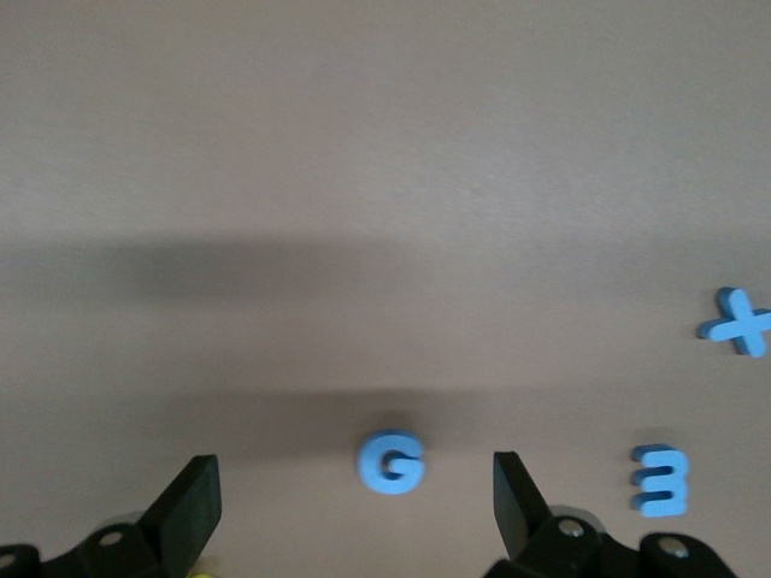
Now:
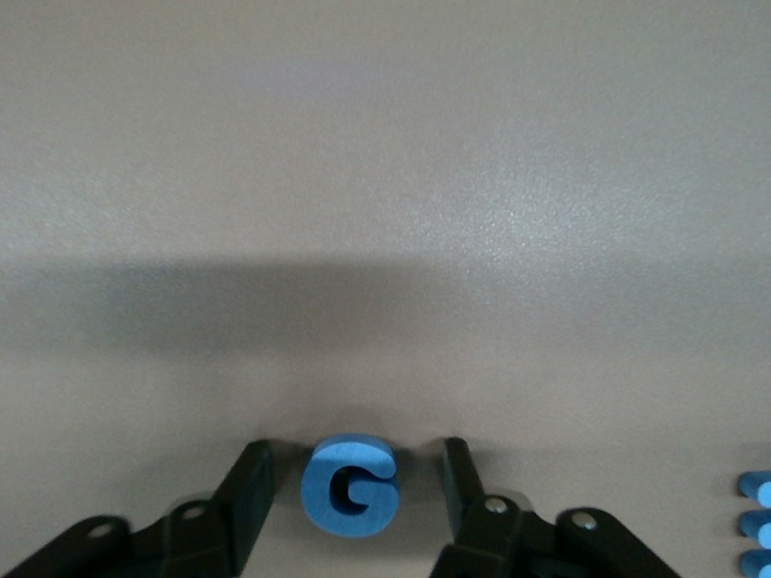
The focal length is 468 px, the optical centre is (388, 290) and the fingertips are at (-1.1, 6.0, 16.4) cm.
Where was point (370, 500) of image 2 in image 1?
[404, 470]
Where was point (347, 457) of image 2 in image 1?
[389, 444]
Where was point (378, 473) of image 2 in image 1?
[410, 453]
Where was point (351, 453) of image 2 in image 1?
[391, 441]
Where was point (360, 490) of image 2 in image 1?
[398, 465]
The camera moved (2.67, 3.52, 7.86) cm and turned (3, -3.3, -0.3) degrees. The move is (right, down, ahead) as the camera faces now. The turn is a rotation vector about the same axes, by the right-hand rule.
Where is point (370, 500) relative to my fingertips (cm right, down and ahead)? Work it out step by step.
In image 1: (404, 470)
Lens distortion: small
Corrected for the turn = (404, 470) rotated by (-3, 3.3, 0.3) degrees = (431, 500)
Parallax in x = 431 - 370 = 61 px
Pixels from centre = 431 - 388 = 43 px
Depth = (focal length · move right - pixels from centre · move ahead) / parallax = (468 · 2.67 - 43 · 7.86) / 61 = (1249.56 - 337.98) / 61 = 911.58 / 61 = 14.9 cm
Right of the camera = (x - centre x) · depth / focal length = (370 - 388) · 14.9 / 468 = -0.6 cm
Down from the camera = (y - centre y) · depth / focal length = (500 - 290) · 14.9 / 468 = 6.7 cm
Offset = (right, down, depth) - fingertips = (-0.6, 6.7, 14.9) - (-1.1, 6.0, 16.4) = (0.5, 0.7, -1.5) cm
Is that point where the fingertips would close? yes
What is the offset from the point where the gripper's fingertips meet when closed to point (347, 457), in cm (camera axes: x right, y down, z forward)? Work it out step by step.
In image 1: (389, 444)
Lens distortion: small
Corrected for the turn = (389, 444) rotated by (-3, 3.3, 0.3) degrees = (415, 472)
Parallax in x = 415 - 347 = 68 px
Pixels from centre = 415 - 388 = 27 px
Depth = (focal length · move right - pixels from centre · move ahead) / parallax = (468 · 2.67 - 27 · 7.86) / 68 = (1249.56 - 212.22) / 68 = 1037.34 / 68 = 15.3 cm
Right of the camera = (x - centre x) · depth / focal length = (347 - 388) · 15.3 / 468 = -1.3 cm
Down from the camera = (y - centre y) · depth / focal length = (457 - 290) · 15.3 / 468 = 5.5 cm
Offset = (right, down, depth) - fingertips = (-1.3, 5.5, 15.3) - (-1.1, 6.0, 16.4) = (-0.2, -0.5, -1.1) cm
Is that point where the fingertips would close? yes
